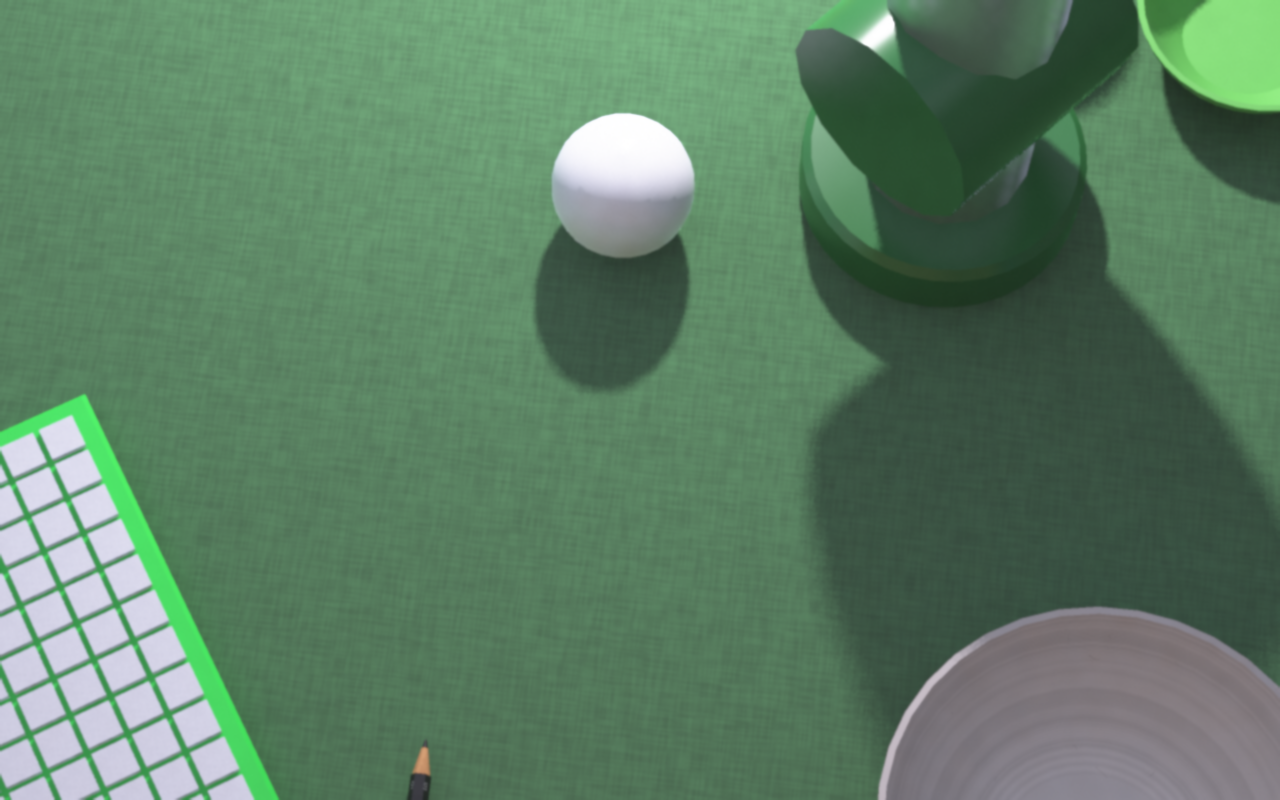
Operator: What is the distance between the camera and the point at [985, 656] in m?
Robot: 1.18
Operator: Tell me the distance from the viewpoint to the ball at [623, 186]. Answer in m.
Robot: 1.26
Operator: Depth estimate for the point at [333, 513], please. Answer in m.
Robot: 1.26
Operator: At what distance from the camera does the point at [1040, 55] appear in m?
Robot: 1.17
Operator: How far is the point at [136, 765] from me, looking through this camera in m?
Robot: 1.20
Operator: Compute the norm of the vector from the point at [395, 485] to the ball at [623, 186]. Answer in m.
Robot: 0.17
Operator: the depth at the point at [1003, 732] in m?
Robot: 1.21
Operator: What distance separates the point at [395, 485] from the camera in m?
Robot: 1.27
